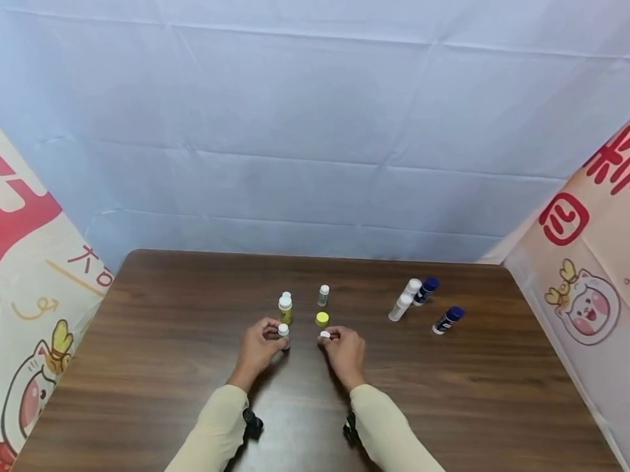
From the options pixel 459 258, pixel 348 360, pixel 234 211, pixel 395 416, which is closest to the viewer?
pixel 395 416

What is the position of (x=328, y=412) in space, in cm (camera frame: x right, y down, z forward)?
(2.3, 35.9, 57.9)

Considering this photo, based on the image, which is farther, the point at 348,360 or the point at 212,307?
the point at 212,307

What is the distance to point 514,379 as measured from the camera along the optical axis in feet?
2.17

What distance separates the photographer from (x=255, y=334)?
56.8cm

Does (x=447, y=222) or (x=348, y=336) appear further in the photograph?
(x=447, y=222)

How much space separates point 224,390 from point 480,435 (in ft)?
1.45

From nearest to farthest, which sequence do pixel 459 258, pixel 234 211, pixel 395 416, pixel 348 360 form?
1. pixel 395 416
2. pixel 348 360
3. pixel 234 211
4. pixel 459 258

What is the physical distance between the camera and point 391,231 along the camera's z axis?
0.76 meters

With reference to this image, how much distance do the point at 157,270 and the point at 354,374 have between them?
1.982ft

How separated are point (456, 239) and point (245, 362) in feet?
1.88

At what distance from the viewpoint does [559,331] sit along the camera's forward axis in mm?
695

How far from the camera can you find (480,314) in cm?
77.4

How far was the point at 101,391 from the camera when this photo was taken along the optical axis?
56.2cm

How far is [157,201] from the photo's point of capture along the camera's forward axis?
2.240 ft

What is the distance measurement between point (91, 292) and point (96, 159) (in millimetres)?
353

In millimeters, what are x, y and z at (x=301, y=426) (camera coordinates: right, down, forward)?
(-26, 378, 560)

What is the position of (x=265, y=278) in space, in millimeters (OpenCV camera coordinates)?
(-138, 131, 858)

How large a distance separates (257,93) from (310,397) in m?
0.59

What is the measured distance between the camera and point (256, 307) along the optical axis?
2.504ft

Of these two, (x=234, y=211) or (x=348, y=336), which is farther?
(x=234, y=211)

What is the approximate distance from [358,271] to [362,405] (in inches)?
16.87

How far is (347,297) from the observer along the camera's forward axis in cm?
77.7
